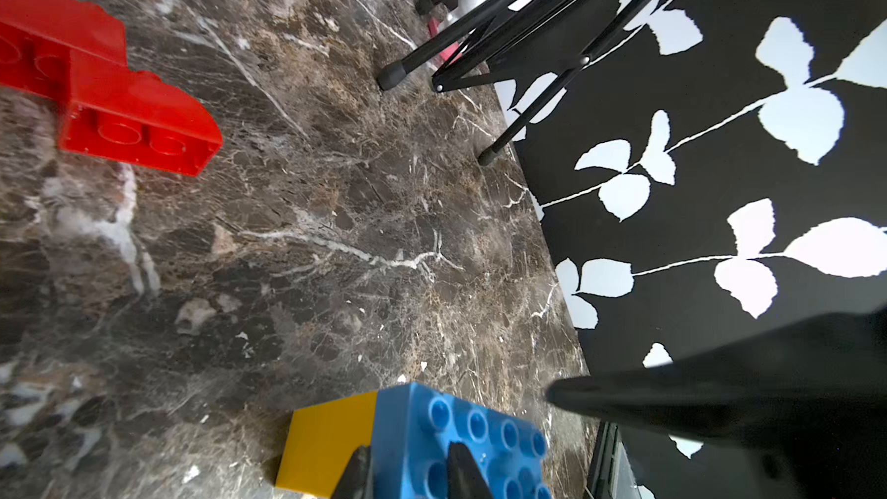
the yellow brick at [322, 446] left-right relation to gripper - left
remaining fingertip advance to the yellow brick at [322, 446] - 0.024 m
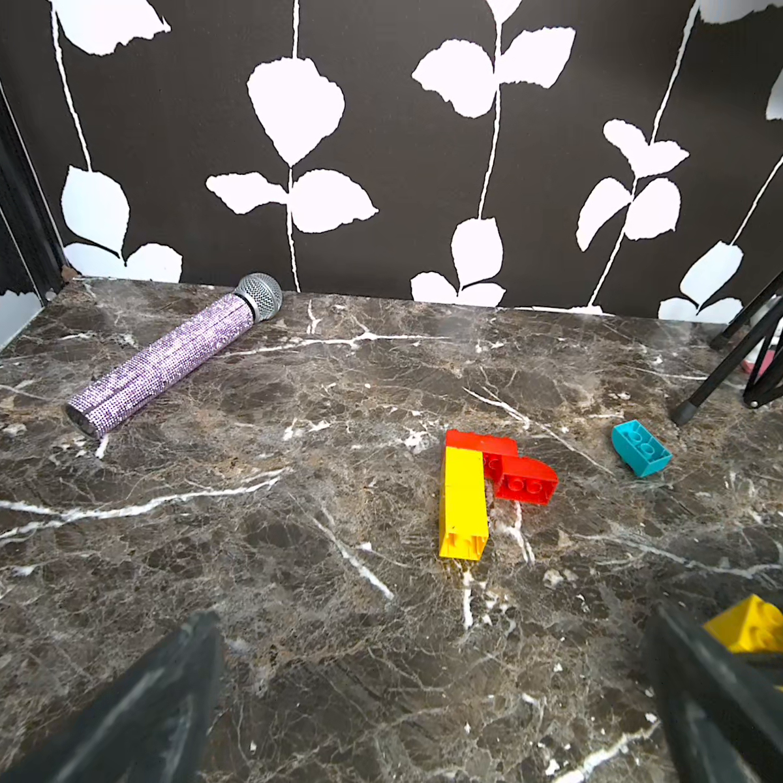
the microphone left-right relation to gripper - left
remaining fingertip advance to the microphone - 0.299 m
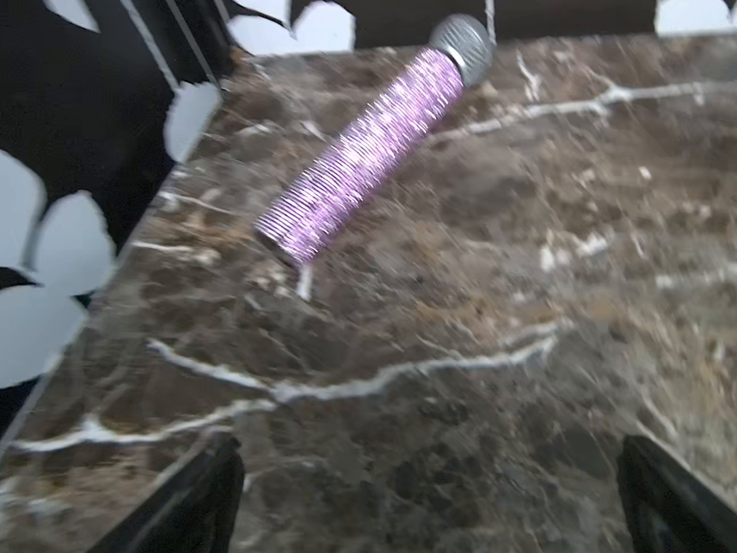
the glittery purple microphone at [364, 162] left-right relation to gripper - left
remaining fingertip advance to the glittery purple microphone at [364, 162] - 0.178 m
